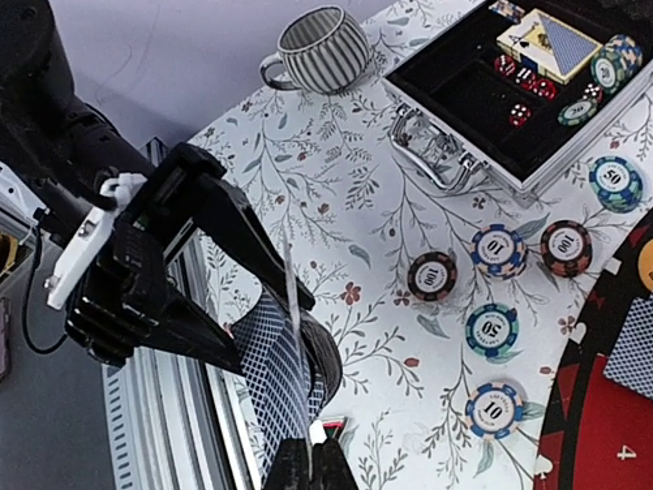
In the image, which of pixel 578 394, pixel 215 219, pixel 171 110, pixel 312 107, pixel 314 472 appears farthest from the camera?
pixel 171 110

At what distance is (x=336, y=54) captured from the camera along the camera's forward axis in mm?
451

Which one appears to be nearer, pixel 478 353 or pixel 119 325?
pixel 119 325

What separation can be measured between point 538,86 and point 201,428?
441mm

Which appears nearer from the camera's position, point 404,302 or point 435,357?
point 435,357

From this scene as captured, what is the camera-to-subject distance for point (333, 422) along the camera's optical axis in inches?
12.89

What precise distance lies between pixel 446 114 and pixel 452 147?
0.104ft

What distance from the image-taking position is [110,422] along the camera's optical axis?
1.385ft

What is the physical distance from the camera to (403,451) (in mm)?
294

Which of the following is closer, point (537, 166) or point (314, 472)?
point (314, 472)

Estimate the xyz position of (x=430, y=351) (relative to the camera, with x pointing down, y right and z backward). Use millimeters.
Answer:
(79, 78, -321)

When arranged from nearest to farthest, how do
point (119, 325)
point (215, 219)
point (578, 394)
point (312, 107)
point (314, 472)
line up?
point (314, 472)
point (119, 325)
point (215, 219)
point (578, 394)
point (312, 107)

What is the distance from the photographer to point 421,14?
511mm

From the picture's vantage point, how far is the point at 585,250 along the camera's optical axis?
0.930 ft

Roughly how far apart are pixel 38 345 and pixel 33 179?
0.492m

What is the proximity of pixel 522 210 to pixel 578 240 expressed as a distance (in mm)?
60

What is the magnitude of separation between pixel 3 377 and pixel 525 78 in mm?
819

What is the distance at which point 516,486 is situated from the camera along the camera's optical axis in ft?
0.813

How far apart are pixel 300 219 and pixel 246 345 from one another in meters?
0.225

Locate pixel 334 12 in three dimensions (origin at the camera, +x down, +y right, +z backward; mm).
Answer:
(-267, 11, -465)

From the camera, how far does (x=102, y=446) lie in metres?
0.411

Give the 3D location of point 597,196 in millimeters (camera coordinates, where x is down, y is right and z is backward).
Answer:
(-37, 219, -312)

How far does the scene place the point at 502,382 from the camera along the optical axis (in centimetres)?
28.7
